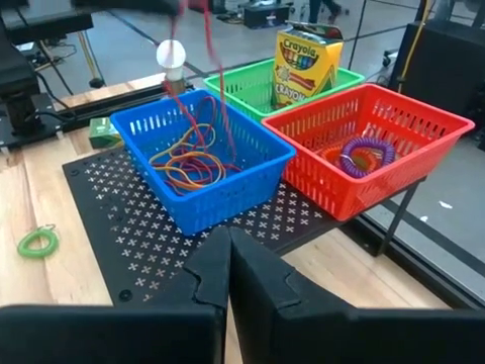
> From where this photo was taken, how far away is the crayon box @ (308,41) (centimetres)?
34.4 centimetres.
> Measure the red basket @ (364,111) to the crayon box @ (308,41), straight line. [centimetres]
9.9 centimetres.
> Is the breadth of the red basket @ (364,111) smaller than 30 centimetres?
Yes.
